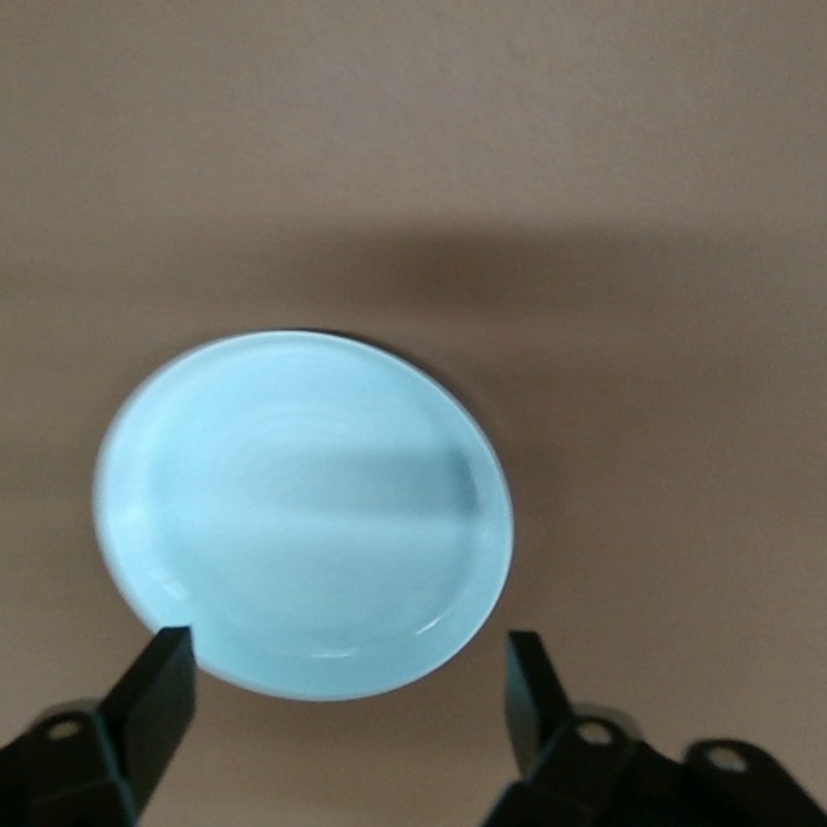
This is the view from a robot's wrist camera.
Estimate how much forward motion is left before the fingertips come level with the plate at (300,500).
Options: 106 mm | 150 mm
150 mm
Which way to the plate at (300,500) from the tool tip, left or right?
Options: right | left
left
